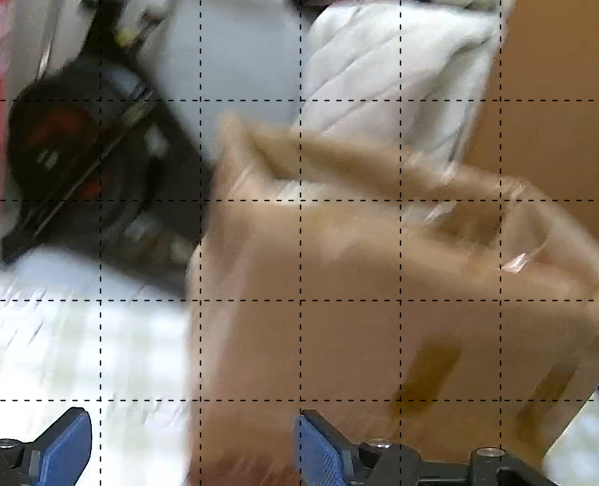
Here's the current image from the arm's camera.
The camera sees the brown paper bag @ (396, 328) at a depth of 25.8 cm.
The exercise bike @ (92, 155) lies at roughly 122.6 cm from the camera.
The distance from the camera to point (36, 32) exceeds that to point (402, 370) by 109.5 cm.
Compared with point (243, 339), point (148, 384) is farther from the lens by 16.5 cm.
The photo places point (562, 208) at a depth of 71.2 cm.
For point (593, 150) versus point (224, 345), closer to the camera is point (224, 345).
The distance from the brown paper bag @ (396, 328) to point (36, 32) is 156.5 cm.
